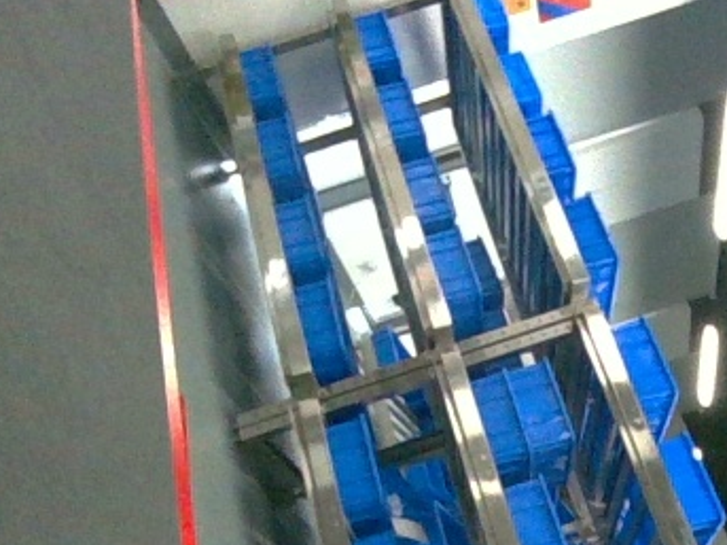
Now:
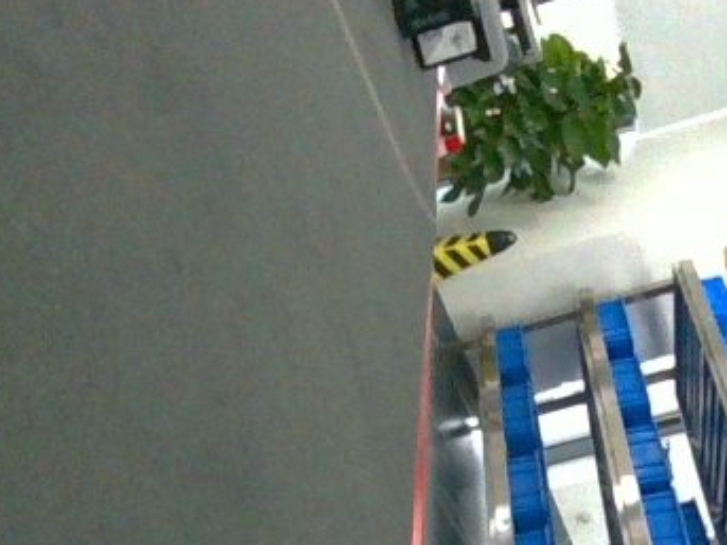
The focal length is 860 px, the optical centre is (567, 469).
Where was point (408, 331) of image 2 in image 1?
[104, 34]
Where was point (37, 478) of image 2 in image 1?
out of view
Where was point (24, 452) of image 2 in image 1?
out of view
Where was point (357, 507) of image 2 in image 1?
[71, 254]
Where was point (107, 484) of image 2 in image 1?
out of view
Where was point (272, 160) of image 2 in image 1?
out of view
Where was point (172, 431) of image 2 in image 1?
out of view
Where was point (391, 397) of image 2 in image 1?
[95, 118]
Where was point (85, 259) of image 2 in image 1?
out of view
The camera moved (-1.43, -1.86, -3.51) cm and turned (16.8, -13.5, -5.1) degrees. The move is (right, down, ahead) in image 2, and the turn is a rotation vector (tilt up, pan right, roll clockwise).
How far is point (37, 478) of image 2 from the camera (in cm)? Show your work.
Same point in image 1: out of view, so can't triangulate
Depth ~ 35.7 cm
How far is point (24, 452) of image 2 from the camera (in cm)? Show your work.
Same point in image 1: out of view, so can't triangulate
Depth ~ 35.4 cm
